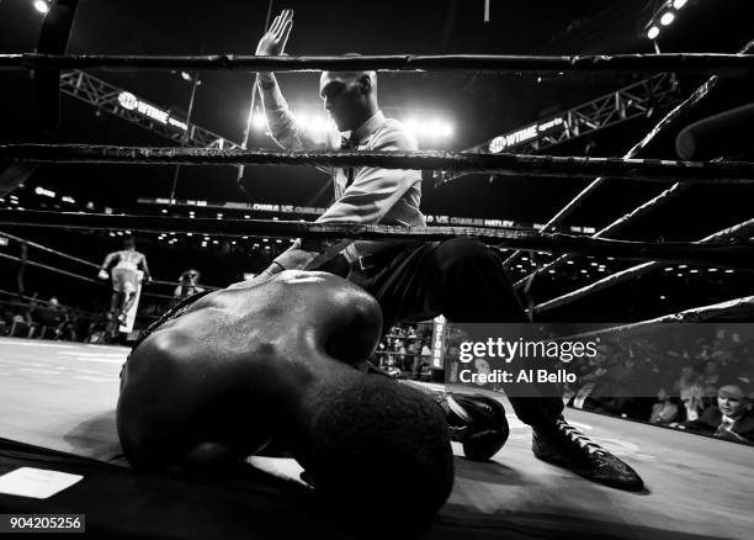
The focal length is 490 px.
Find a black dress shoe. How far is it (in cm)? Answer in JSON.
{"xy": [583, 456], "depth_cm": 119.4}
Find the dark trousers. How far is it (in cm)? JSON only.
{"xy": [455, 297], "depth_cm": 128.1}
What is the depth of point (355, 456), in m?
0.581
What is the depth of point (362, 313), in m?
0.810
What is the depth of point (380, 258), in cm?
135.6
